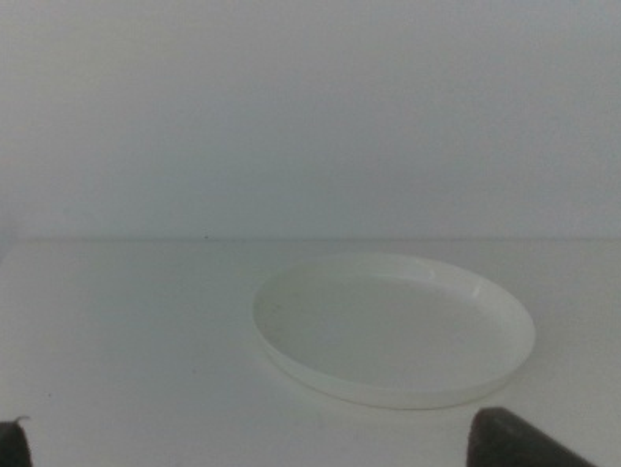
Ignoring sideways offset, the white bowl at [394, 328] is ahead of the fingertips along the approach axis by 13.4in.
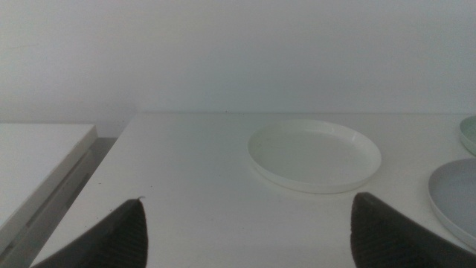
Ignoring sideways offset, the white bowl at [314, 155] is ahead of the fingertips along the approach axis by 13.5in.
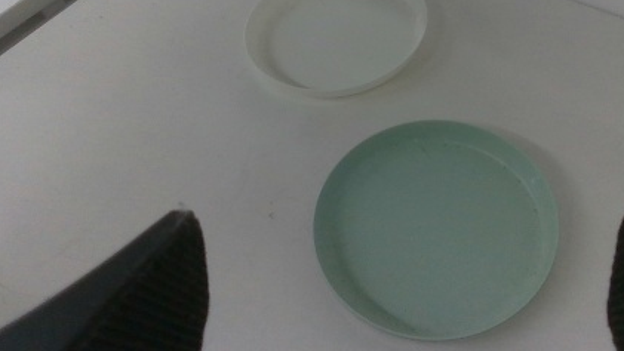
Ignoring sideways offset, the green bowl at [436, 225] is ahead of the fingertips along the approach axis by 14.0in.
